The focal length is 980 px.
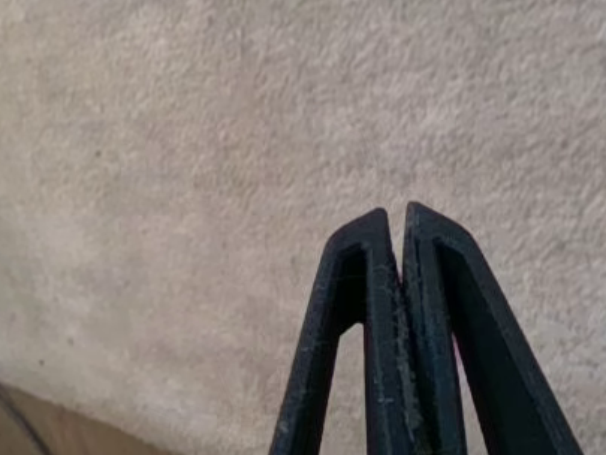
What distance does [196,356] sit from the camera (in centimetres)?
57.4

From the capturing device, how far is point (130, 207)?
56.6cm

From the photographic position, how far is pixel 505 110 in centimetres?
33.8

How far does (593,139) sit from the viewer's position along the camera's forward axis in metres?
0.315

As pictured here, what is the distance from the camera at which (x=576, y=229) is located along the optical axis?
0.333m

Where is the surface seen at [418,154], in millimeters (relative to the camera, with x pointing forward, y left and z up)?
(376, -44, 27)

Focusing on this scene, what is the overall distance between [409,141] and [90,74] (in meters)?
0.235

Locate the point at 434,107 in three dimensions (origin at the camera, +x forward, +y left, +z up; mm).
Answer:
(361, -49, 44)

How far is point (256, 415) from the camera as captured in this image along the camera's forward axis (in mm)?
552

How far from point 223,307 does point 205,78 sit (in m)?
0.132

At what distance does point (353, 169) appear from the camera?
408 mm

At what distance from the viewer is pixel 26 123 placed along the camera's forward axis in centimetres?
62.7

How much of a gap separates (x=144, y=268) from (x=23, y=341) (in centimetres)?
25.1

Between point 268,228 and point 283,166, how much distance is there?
0.038m

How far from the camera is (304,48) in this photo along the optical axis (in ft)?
1.321

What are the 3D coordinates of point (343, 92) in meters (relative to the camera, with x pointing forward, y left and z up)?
(0.396, -0.017, 0.054)
